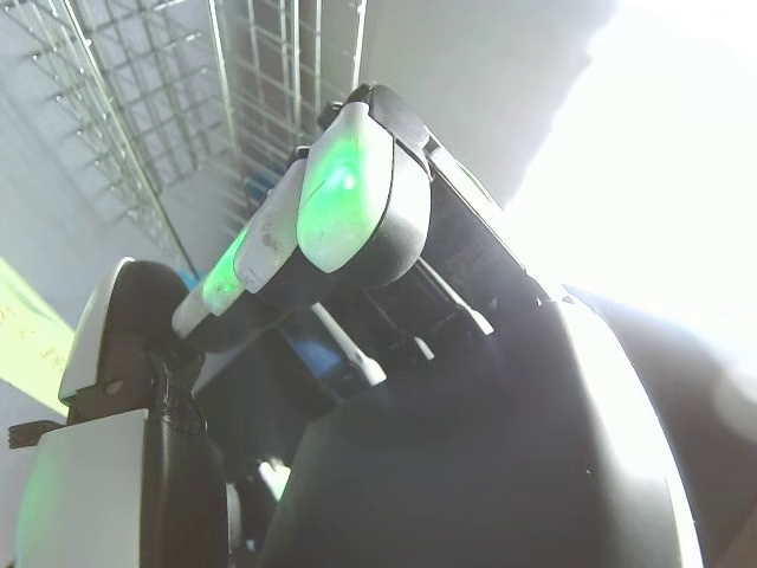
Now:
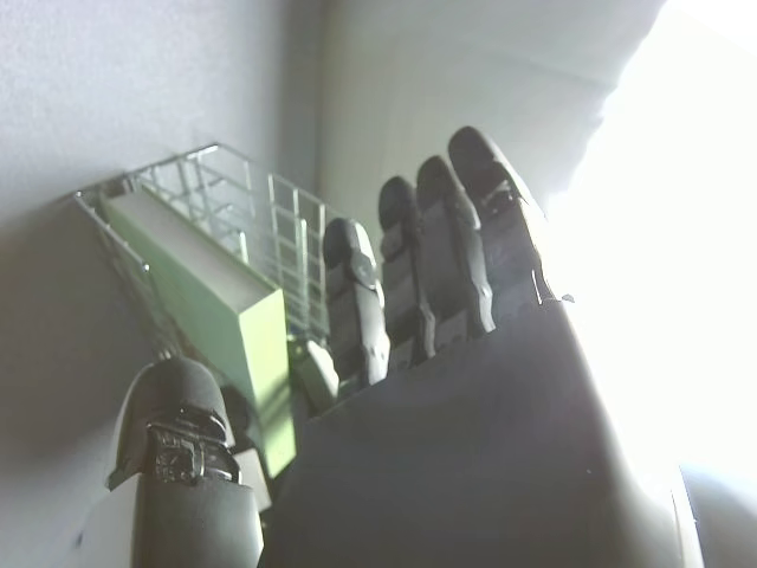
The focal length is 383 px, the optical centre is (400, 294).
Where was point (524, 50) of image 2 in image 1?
out of view
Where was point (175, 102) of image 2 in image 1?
out of view
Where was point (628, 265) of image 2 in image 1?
[694, 79]
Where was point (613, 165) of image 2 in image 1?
out of view
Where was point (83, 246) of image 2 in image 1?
out of view
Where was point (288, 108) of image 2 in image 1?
out of view
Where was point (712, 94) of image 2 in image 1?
out of view
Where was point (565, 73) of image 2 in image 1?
out of view
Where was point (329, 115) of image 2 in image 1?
out of view
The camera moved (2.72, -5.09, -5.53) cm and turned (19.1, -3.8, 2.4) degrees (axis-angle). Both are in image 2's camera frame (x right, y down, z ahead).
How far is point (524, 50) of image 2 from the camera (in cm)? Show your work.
Match in image 1: out of view, so can't triangulate
Depth by eye ≈ 31.6 cm
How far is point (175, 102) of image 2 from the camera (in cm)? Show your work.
Match in image 1: out of view, so can't triangulate
Depth by eye ≈ 27.9 cm
